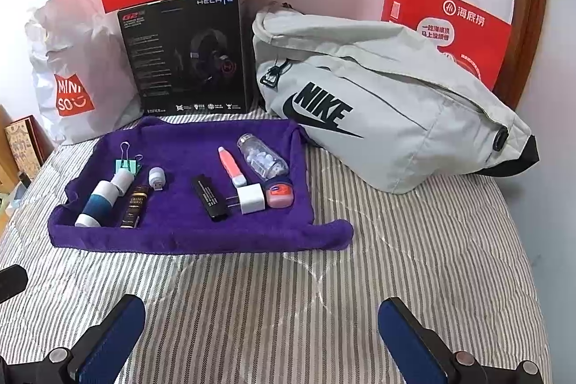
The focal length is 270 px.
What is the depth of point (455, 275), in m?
0.267
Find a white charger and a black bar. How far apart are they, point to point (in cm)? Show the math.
White charger: pixel (251, 197), depth ≈ 31.2 cm
Black bar: pixel (209, 197), depth ≈ 33.1 cm
Offset across the image ≈ 5.2 cm
Depth offset = 33.1 − 31.2 = 1.9 cm
Distance = √(offset across the image² + depth offset²) = √(5.2² + 1.9²) = 5.5 cm
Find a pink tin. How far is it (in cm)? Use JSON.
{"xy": [279, 194], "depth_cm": 32.2}
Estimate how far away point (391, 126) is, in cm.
27.6
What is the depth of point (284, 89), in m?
0.384
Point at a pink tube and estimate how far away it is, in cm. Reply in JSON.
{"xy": [230, 166], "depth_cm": 36.5}
